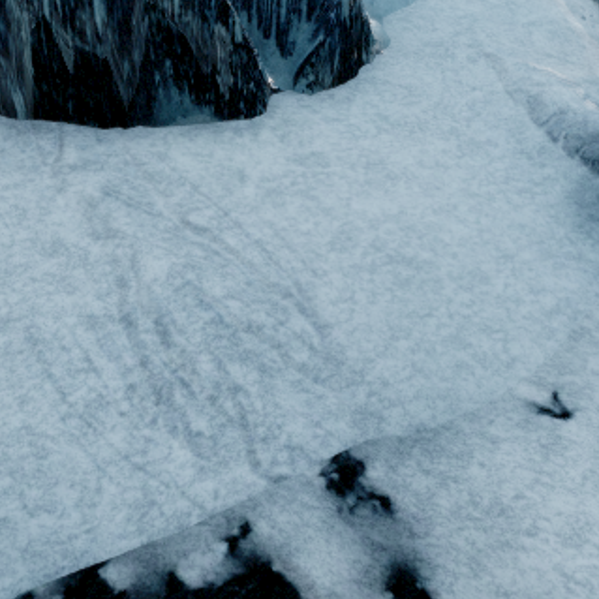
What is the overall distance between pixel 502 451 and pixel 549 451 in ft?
0.85

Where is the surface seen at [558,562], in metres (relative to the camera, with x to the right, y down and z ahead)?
(1.18, 1.18, 3.10)

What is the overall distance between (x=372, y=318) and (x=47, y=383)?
1.96m

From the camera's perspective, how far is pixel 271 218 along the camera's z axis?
4198 mm

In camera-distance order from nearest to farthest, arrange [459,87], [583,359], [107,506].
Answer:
[107,506], [583,359], [459,87]

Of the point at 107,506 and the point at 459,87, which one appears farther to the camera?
the point at 459,87

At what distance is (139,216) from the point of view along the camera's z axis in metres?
3.89

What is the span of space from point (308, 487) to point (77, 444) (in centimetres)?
117

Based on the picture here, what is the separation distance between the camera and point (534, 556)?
3.11 meters

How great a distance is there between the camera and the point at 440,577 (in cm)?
297

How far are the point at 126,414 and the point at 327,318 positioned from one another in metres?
1.35

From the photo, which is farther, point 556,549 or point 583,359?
point 583,359

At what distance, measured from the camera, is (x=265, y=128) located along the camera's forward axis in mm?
4712

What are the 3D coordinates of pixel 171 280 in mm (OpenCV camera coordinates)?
(-796, -133, 3680)

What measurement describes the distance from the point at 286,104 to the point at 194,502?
328cm

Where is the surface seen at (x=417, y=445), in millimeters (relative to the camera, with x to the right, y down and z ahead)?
(629, 765, 3497)

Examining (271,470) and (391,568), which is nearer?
(391,568)

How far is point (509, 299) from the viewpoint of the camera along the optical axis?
425 centimetres

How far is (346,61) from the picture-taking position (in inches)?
208

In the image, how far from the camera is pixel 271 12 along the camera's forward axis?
4974 millimetres

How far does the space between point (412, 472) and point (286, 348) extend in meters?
0.95

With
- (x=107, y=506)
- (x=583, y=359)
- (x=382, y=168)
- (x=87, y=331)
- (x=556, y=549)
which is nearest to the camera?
(x=107, y=506)

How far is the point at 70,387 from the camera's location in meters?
3.20
